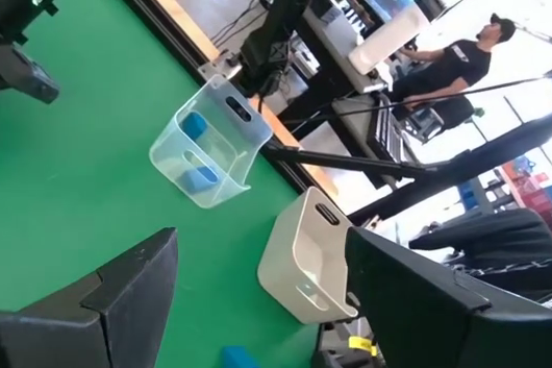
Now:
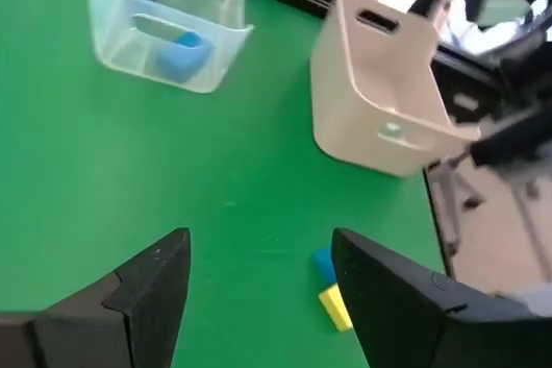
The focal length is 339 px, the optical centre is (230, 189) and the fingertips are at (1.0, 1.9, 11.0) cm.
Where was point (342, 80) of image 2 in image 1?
[288, 243]
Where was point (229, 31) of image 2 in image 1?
[234, 184]
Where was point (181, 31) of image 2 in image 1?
[205, 166]
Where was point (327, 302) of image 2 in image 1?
out of view
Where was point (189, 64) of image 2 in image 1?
[201, 186]
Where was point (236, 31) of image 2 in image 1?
[239, 187]
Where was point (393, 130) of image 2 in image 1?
[306, 288]
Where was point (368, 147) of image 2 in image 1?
[287, 292]
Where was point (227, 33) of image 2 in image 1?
[232, 183]
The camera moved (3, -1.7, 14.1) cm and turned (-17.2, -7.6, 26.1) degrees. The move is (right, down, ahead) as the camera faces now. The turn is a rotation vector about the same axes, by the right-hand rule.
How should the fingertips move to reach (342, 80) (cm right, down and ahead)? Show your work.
In image 1: (288, 243)
Lens distortion: small
Without the rotation = (288, 243) rotated by (17.2, 7.6, -26.1) degrees = (331, 101)
Shift in y = 101 - 80 = 21 px
Pixels from centre = 101 - 189 = -88 px
Depth = (focal length · move down - pixels from centre · move ahead) / shift = (339 · (-1.7) - (-88) · 14.1) / 21 = (-576.3 - (-1240.8)) / 21 = 664.5 / 21 = 31.6 cm
Right of the camera ≈ 10.5 cm
Down from the camera ≈ -10.3 cm
From the fingertips = (right, down, depth) - fingertips = (10.5, -10.3, 31.6) - (1.0, 1.9, 11.0) = (9.5, -12.2, 20.6) cm
If I closed now, would that point be between the fingertips? no
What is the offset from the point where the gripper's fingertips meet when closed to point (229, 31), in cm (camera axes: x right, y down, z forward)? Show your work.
In image 1: (234, 184)
Lens distortion: small
Without the rotation = (234, 184) rotated by (17.2, 7.6, -26.1) degrees = (253, 70)
Shift in y = 70 - 31 = 39 px
Pixels from centre = 70 - 189 = -119 px
Depth = (focal length · move down - pixels from centre · move ahead) / shift = (339 · (-1.7) - (-119) · 14.1) / 39 = (-576.3 - (-1677.9)) / 39 = 1101.6 / 39 = 28.2 cm
Right of the camera ≈ -0.1 cm
Down from the camera ≈ -13.3 cm
From the fingertips = (right, down, depth) - fingertips = (-0.1, -13.3, 28.2) - (1.0, 1.9, 11.0) = (-1.1, -15.2, 17.2) cm
If I closed now, would that point be between the fingertips? no
